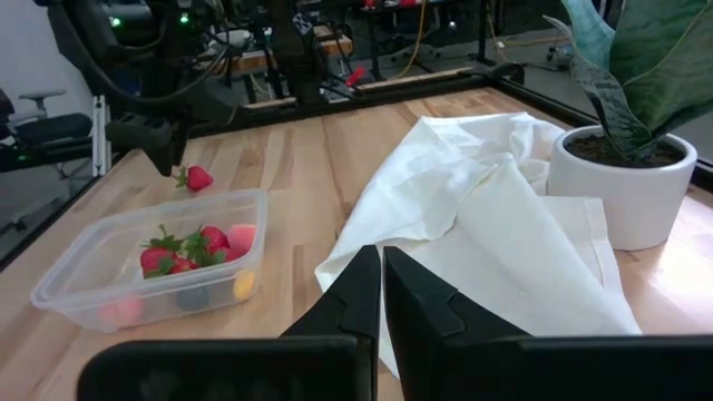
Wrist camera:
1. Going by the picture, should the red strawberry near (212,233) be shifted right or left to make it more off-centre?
Left.
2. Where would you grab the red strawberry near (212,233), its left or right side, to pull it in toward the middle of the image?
Right.
